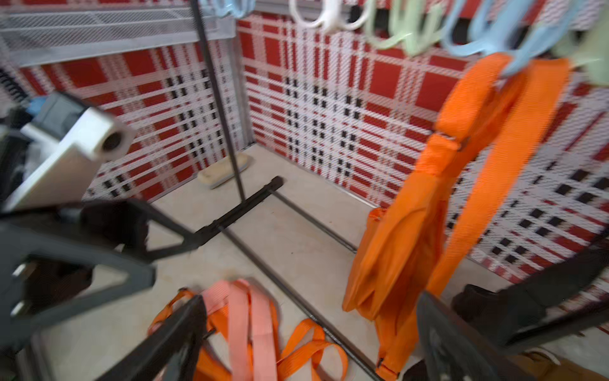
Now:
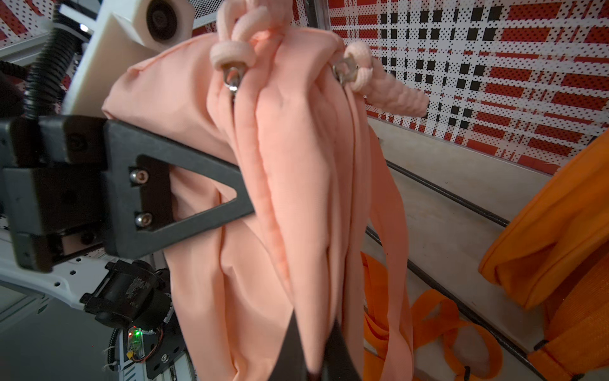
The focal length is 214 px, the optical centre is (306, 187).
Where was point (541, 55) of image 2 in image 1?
[385, 137]
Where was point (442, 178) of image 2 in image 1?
[328, 218]
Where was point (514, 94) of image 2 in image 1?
[373, 158]
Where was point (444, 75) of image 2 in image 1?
[332, 135]
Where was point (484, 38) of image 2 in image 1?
[354, 117]
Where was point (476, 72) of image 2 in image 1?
[351, 138]
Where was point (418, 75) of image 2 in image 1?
[314, 130]
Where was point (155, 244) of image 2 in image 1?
moved
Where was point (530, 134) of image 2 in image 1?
[384, 187]
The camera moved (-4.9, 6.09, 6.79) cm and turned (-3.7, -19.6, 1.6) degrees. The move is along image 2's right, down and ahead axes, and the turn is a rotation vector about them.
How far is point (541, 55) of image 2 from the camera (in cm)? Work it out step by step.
Same point in image 1: (385, 137)
Lens distortion: small, but non-square pixels can throw off triangulation
Estimated depth ≈ 39.6 cm
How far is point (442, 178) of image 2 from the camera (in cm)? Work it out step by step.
Same point in image 1: (328, 218)
Lens distortion: small
With the camera's turn undone = (328, 218) rotated by (3.7, 19.6, -1.6) degrees = (408, 205)
Parallax in x = 408 - 442 = -34 px
Pixels from centre = 408 - 306 = 102 px
Depth = (focal length × move right - pixels from centre × move ahead) / parallax = (214 × (-4.9) - 102 × 6.79) / (-34) = (-1048.6 - 692.58) / (-34) = -1741.18 / (-34) = 51.2 cm
